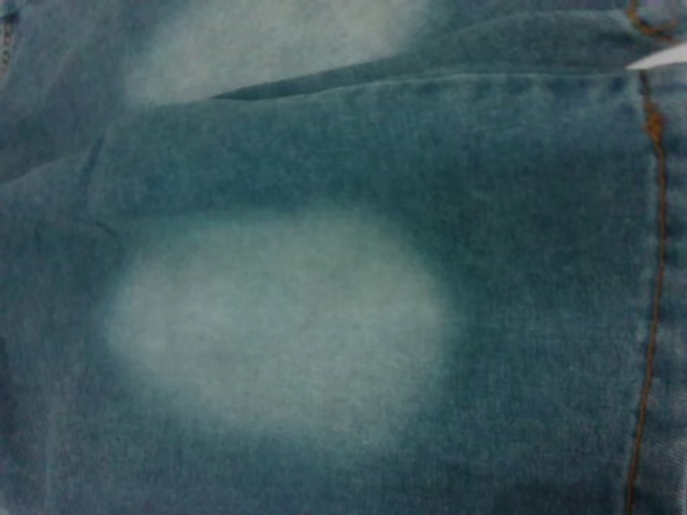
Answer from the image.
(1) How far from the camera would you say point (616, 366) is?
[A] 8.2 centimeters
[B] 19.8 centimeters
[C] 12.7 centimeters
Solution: B
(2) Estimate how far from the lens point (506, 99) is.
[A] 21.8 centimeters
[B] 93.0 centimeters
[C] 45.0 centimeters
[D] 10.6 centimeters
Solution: A
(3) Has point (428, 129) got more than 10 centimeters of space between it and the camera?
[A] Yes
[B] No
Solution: A
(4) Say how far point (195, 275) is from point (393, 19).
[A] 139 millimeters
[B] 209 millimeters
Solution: A
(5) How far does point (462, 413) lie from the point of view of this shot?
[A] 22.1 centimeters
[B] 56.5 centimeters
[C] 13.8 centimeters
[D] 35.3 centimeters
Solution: A
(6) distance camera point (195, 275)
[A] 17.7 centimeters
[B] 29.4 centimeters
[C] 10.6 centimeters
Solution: B
